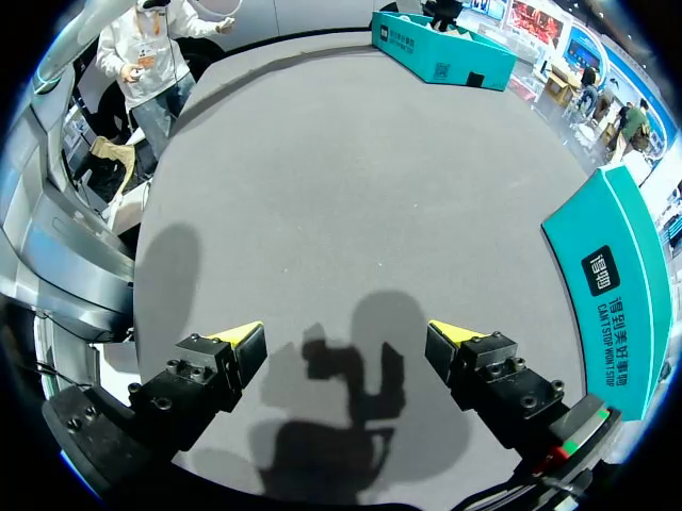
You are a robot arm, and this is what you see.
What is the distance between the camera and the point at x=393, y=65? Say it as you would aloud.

Four hundred fifty-five millimetres.

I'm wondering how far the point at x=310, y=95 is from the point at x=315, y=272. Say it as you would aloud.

Three hundred sixty-five millimetres.

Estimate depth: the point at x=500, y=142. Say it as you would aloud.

Three hundred twenty millimetres.

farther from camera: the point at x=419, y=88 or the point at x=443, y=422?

The point at x=419, y=88.

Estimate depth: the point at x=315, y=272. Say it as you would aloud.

Two hundred thirty-two millimetres.

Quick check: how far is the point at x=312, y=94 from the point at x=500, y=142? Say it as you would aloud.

Three hundred eighty-one millimetres.

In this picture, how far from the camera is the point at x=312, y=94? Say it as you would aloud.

Three hundred eighty-three millimetres.

